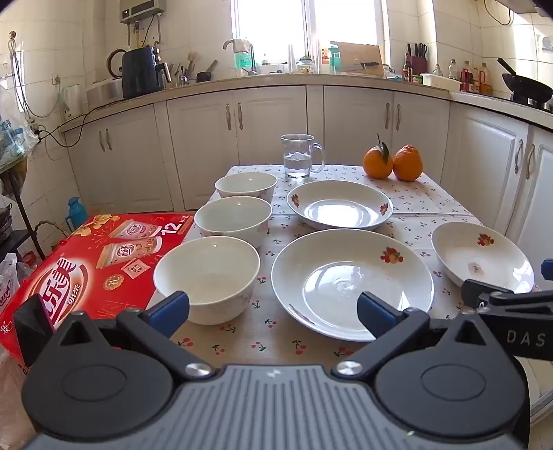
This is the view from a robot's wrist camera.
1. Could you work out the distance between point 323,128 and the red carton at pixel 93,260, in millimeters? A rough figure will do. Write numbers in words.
one thousand one hundred eighty-four millimetres
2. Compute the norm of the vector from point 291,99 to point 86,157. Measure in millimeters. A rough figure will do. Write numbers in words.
one thousand three hundred fifty-six millimetres
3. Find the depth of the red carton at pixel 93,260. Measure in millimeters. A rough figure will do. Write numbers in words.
four hundred millimetres
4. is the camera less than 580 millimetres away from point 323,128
no
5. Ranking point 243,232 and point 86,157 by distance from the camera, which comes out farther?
point 86,157
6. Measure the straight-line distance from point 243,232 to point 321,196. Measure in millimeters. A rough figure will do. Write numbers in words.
two hundred twenty-one millimetres
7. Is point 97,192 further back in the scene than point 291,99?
yes
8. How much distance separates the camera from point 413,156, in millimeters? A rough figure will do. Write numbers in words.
five hundred forty-nine millimetres
